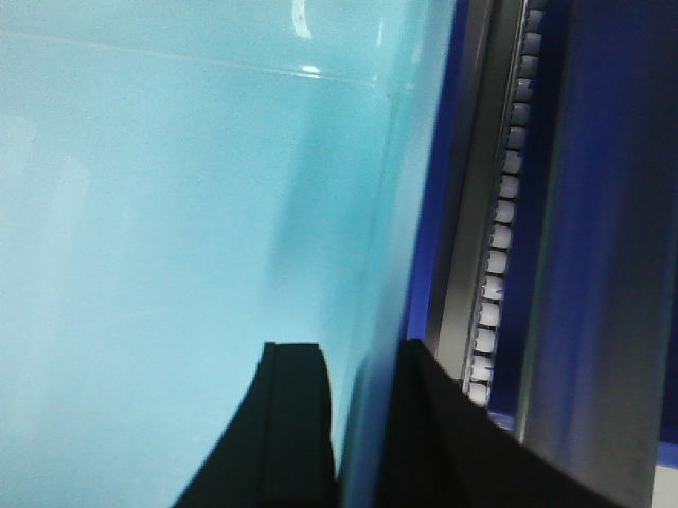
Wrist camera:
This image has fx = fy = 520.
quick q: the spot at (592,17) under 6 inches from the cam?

no

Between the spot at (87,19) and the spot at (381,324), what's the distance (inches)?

7.1

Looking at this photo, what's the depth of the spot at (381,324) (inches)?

4.0

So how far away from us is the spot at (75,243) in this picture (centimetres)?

20.4

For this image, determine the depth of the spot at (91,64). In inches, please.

8.3

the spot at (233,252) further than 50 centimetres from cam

no

